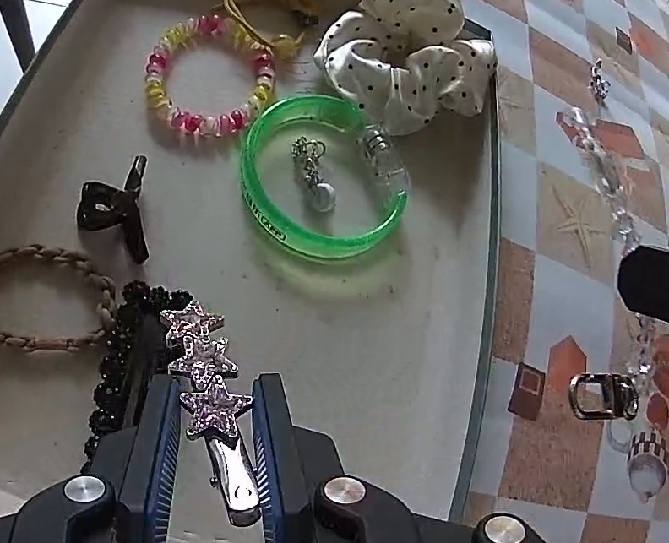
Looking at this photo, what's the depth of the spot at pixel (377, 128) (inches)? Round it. 9 inches
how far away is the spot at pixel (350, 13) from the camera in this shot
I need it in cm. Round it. 25 centimetres
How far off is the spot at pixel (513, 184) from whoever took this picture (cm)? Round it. 29 centimetres
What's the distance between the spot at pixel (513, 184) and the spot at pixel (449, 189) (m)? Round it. 0.05 metres
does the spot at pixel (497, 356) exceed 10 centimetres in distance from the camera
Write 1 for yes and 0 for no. 1
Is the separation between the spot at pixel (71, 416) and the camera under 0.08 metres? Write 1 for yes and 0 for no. 0
